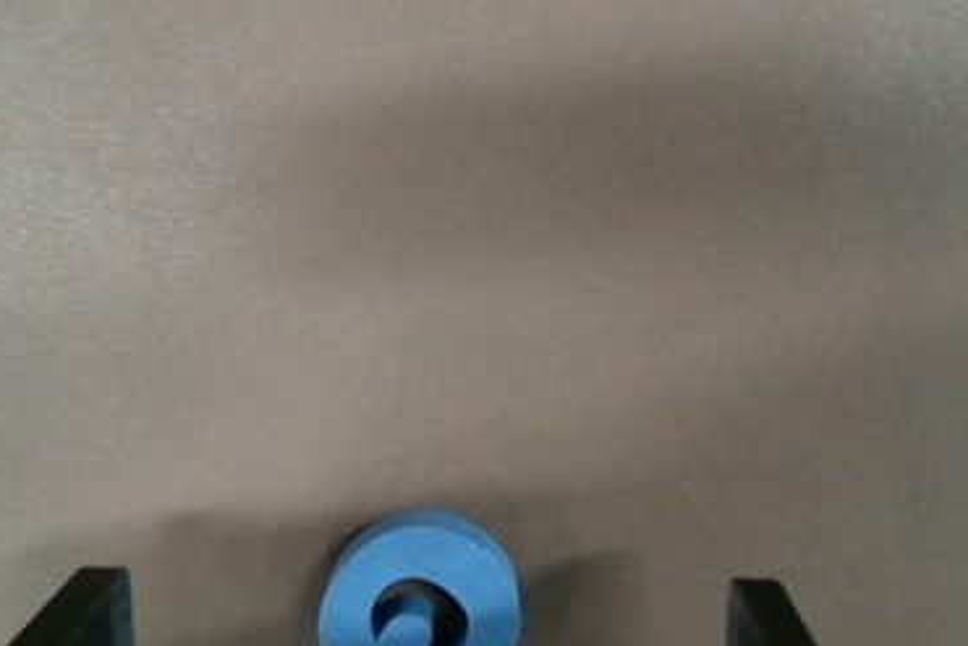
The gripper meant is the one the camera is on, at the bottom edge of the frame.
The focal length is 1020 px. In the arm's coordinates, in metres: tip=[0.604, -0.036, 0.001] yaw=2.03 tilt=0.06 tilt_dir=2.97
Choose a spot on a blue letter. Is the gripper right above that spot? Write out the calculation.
Blue letter: at (417, 613)
Spot straight below the gripper: (431, 624)
Offset right in the picture ≈ -0.002 m
Offset up in the picture ≈ 0.002 m
Picture right, in the arm's axes = (cos(yaw), sin(yaw)) = (cos(2.03), sin(2.03)) = (-0.443, 0.896)
Picture up, in the arm's axes = (-sin(yaw), cos(yaw)) = (-0.896, -0.443)
Move = offset right × picture right + offset up × picture up = -0.002 × (-0.443, 0.896) + 0.002 × (-0.896, -0.443) = (-0.001, -0.003) m
Target = tip + move = (0.604, -0.036) + (-0.001, -0.003) = (0.603, -0.039) m
Length of the move = √((-0.001)² + (-0.003)²) = 0.003 m
Lined up (within 0.02 m)? 0.003 < 0.02, so yes
